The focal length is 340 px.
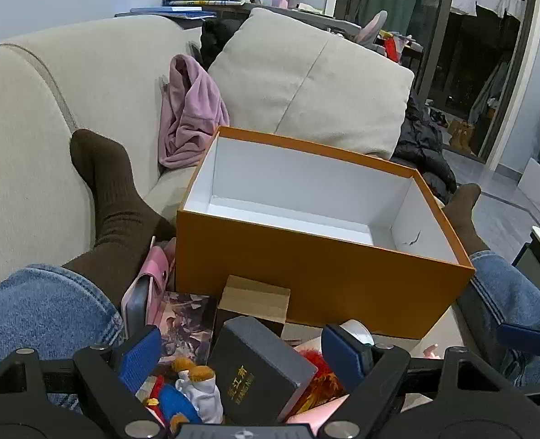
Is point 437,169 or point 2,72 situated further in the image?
point 437,169

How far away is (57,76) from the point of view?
352 mm

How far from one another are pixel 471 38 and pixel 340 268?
325.7cm

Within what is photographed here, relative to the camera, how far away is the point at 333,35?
2.382 feet

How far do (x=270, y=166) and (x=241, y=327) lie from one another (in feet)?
0.91

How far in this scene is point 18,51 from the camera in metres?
0.30

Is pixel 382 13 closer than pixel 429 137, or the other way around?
pixel 429 137

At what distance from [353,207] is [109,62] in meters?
0.45

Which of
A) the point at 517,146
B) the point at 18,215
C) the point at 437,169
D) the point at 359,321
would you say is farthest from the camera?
the point at 517,146

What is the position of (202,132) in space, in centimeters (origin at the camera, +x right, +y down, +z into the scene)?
(-11.8, -15.9, 59.1)

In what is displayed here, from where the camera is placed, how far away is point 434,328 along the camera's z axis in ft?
1.24

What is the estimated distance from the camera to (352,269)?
298mm

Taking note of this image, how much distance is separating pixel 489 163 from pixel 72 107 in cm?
295.6

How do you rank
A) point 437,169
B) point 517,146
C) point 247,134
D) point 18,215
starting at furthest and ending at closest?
point 517,146, point 437,169, point 247,134, point 18,215

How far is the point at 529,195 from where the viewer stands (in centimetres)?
210.3

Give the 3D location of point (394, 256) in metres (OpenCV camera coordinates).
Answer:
(0.110, 0.030, 0.285)

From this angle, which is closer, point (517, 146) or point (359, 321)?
point (359, 321)

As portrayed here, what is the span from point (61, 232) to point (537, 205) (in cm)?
282.9

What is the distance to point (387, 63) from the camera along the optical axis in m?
0.73

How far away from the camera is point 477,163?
2.47 m

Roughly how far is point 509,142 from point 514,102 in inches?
14.06

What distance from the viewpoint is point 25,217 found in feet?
0.90

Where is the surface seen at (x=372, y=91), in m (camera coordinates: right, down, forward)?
(0.222, -0.280, 0.679)
